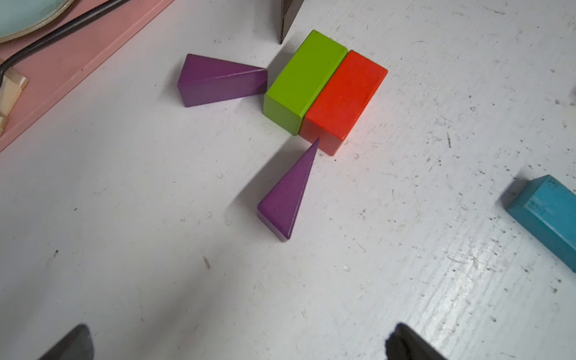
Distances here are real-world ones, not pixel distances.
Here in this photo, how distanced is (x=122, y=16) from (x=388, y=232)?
265 millimetres

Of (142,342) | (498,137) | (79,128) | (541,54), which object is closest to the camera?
(142,342)

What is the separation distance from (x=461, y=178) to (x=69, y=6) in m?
0.338

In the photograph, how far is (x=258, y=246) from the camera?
20.3cm

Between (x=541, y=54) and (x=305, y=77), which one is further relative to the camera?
(x=541, y=54)

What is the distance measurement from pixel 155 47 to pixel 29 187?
0.140 metres

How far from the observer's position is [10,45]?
0.213 m

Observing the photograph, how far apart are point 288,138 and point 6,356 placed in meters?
0.228

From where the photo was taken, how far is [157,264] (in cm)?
19.2

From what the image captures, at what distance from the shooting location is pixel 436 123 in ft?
0.788

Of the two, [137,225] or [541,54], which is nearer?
[137,225]

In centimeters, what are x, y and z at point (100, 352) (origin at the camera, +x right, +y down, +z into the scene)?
(-11.7, 10.1, 17.5)

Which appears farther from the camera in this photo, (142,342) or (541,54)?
(541,54)

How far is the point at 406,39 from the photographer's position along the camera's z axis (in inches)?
10.14

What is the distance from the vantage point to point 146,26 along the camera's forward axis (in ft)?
0.778

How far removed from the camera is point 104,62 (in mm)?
225

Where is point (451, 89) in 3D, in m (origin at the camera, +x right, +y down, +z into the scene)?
(0.120, -0.065, 0.249)

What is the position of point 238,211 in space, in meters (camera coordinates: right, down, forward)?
(-0.036, 0.020, 0.207)

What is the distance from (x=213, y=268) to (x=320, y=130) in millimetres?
110

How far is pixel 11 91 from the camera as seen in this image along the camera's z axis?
0.202 metres

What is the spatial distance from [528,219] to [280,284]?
0.161 meters

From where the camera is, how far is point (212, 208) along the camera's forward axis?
206mm

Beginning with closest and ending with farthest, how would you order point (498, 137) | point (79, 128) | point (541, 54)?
point (79, 128)
point (498, 137)
point (541, 54)
